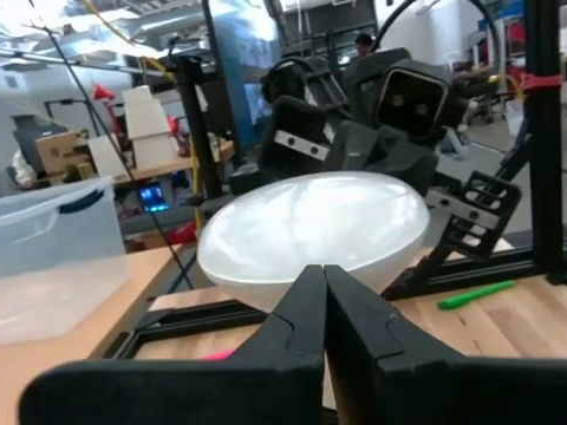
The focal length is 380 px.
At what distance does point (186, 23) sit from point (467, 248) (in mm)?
5424

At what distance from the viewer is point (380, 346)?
0.203ft

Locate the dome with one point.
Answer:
(314,224)

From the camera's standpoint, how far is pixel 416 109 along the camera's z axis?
0.980ft

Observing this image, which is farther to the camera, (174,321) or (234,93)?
(234,93)

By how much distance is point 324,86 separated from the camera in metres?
0.51

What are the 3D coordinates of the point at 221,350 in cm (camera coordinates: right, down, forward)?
(-9.9, 22.1, 61.3)

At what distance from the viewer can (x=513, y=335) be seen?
1.616ft

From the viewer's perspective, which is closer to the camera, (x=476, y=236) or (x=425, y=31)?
(x=476, y=236)

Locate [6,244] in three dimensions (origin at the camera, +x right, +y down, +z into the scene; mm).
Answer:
(-493, 58, 686)

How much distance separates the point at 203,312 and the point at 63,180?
206.8 centimetres

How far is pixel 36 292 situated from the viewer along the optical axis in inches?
28.85

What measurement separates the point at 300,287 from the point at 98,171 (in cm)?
239.6

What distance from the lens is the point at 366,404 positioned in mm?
66

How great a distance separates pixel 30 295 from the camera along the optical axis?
28.92 inches

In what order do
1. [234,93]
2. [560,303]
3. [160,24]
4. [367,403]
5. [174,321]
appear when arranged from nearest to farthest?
[367,403]
[560,303]
[174,321]
[234,93]
[160,24]

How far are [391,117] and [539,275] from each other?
475 millimetres

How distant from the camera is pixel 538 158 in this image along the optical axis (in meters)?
0.57
